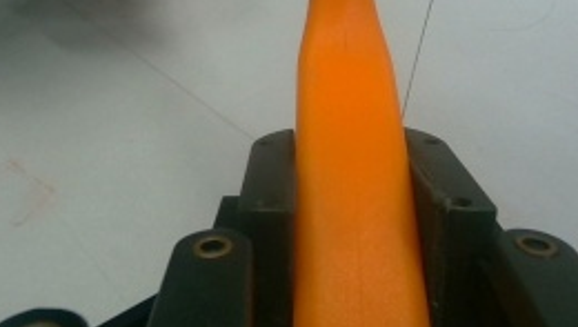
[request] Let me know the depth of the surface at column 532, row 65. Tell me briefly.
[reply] Looks like 24.3 cm.
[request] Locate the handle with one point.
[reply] column 354, row 152
